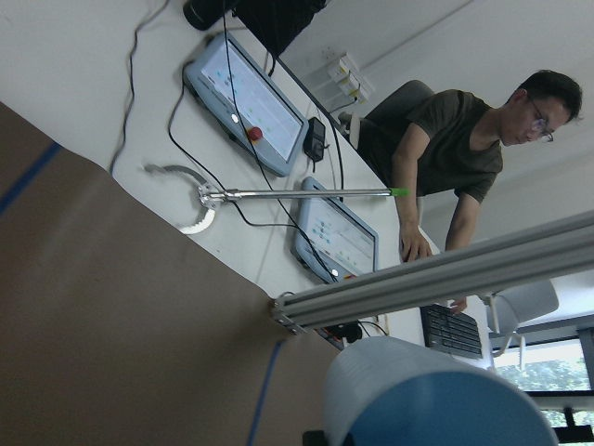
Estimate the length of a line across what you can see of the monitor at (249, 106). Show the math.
Physical span ~ 28.4 cm
Endpoints: (202, 52), (294, 158)
Span in pixels = sqrt((294 - 202)**2 + (158 - 52)**2) = 140 px
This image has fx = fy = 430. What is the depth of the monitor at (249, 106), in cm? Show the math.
Distance from the camera = focal length * physical span / span in pixels = 430 * 28.4 / 140 = 87.2 cm
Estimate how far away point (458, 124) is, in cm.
151.8
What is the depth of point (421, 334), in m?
1.248
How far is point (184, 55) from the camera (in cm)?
84.1
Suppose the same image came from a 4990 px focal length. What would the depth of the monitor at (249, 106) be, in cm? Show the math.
Distance from the camera = focal length * physical span / span in pixels = 4990 * 28.4 / 140 = 1012.3 cm
